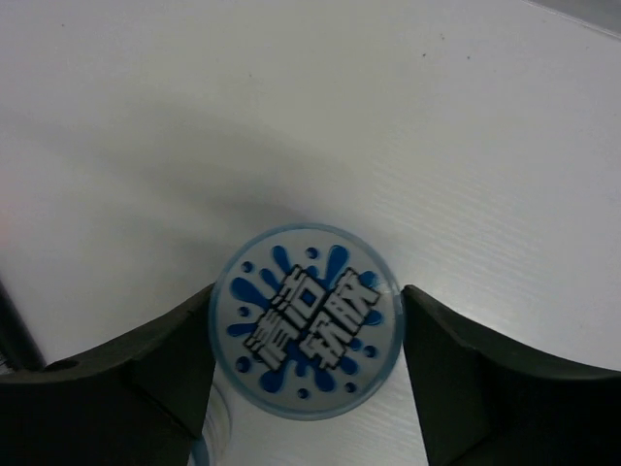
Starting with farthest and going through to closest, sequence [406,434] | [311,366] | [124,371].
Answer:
[406,434] → [311,366] → [124,371]

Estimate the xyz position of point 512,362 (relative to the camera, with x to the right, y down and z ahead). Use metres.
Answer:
(0.038, 0.025, 0.074)

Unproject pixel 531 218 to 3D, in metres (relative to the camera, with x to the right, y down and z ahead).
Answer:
(0.108, -0.009, 0.191)

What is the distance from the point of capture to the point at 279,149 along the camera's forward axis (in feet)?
0.64

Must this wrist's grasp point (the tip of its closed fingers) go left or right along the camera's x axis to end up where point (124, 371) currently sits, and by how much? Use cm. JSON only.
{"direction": "left", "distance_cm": 3.6}

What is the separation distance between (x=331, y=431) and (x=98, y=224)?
0.15 m

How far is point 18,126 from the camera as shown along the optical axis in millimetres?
195

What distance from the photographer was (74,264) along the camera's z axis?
19.1 centimetres

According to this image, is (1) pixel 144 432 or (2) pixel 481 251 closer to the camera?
(1) pixel 144 432

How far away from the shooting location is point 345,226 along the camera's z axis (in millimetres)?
191

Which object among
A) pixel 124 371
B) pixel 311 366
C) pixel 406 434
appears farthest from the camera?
pixel 406 434

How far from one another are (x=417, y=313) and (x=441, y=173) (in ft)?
0.30

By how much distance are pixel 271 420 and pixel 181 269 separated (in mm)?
87

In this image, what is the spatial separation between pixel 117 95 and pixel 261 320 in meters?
0.15

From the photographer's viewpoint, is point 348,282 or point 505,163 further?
point 505,163

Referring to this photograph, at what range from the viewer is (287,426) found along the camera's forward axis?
186 mm

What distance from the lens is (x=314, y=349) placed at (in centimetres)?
11.9

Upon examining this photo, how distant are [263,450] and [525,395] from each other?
156 millimetres

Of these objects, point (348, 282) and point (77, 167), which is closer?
point (348, 282)

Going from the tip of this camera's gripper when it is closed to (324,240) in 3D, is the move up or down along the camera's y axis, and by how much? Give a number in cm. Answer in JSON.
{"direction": "up", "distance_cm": 2.1}

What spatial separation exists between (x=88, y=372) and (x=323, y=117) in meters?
0.16

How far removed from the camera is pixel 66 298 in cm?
19.0

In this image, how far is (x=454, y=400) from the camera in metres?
0.10

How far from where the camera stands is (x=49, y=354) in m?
0.19

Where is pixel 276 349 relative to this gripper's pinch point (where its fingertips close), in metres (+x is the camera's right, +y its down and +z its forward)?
(-0.010, 0.014, -0.030)

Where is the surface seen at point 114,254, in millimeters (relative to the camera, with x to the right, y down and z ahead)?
(-102, 9, 191)

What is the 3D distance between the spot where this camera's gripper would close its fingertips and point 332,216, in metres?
0.06
